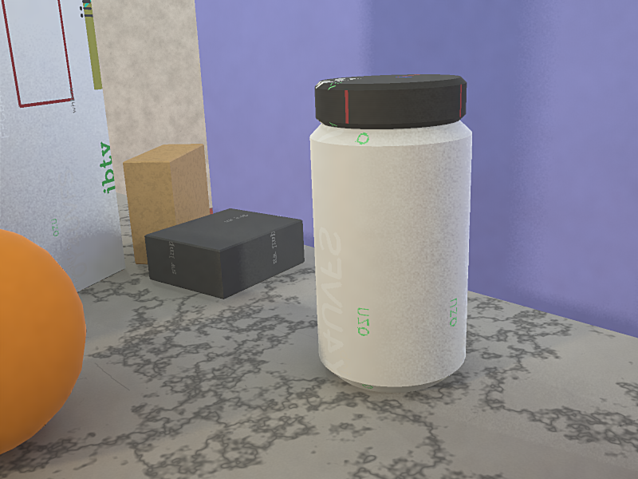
Which of the jar at (391, 228) and the box at (164, 191) is the camera farther from?
A: the jar B: the box
Answer: B
What is the true 3D distance from the surface at (219, 156) to the jar at (391, 228)?
A: 56 cm B: 28 cm
Answer: A
Along the viewing direction, how far away is the surface at (219, 156)?
A: 76 cm B: 42 cm
Answer: A
is the surface at (66, 100) further away than 40 cm from cam
A: No B: Yes
Answer: A
Can you tell how far the surface at (127, 247) is from the camera?
A: 28 cm B: 45 cm
Answer: B
Which is the more distant of the surface at (175, 158) and the surface at (56, 57)?
A: the surface at (175, 158) B: the surface at (56, 57)
Answer: A
